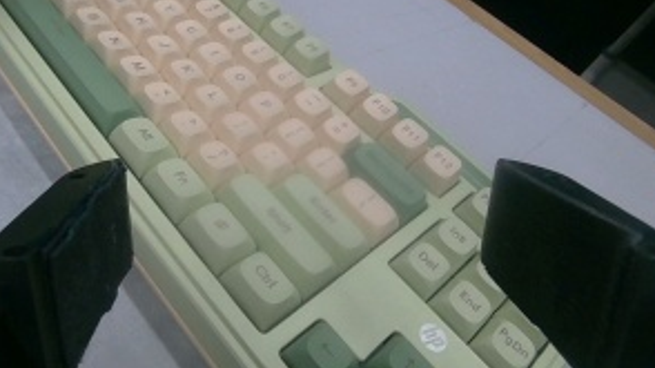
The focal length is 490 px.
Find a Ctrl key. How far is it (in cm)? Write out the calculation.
Pixel: (264, 293)
Opposite edges: (241, 264), (281, 315)
Apparent span = sqrt((281 - 241)^2 + (315 - 264)^2) = 65 px
Physical span: about 2.0 cm
Depth = focal length * physical span / apparent span = 490 * 2.0 / 65 = 15.1 cm
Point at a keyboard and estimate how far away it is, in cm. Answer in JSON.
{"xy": [310, 199], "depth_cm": 18.2}
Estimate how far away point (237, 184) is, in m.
0.176
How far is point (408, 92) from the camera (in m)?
0.317
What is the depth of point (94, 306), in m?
0.081
